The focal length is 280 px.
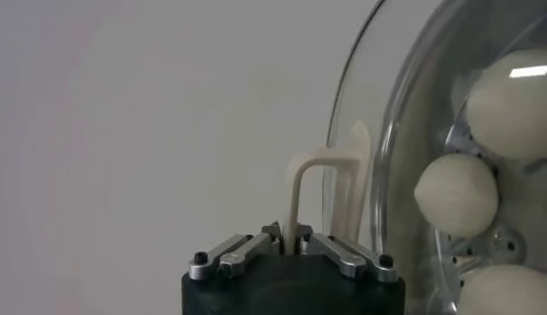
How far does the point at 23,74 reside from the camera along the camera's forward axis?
0.485 meters

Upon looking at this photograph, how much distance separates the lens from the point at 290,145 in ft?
1.659

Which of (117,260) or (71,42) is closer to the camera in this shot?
(71,42)

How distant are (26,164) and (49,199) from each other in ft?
0.237

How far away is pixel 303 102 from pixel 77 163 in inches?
16.68

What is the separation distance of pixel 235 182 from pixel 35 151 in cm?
36.7

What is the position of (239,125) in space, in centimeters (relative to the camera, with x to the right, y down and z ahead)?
(-6.1, -5.8, 49.2)

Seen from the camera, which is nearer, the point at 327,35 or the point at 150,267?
the point at 327,35

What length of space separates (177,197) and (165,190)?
0.025 meters

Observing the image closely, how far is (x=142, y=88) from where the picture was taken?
48.0 centimetres

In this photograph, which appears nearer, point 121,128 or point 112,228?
point 121,128

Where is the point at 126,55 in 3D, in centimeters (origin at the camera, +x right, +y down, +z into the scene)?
(-25.1, -17.5, 47.3)

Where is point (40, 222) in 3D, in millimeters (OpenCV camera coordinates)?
(-444, 120, 527)

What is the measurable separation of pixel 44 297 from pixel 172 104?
0.462 meters

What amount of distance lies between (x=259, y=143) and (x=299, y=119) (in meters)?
0.083

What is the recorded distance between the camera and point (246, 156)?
503 mm

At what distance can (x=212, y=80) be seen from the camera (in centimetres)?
47.7

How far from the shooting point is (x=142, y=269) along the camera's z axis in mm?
544

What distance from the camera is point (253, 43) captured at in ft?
1.539

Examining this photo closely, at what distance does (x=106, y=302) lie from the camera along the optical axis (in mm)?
555

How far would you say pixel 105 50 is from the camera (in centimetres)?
47.4
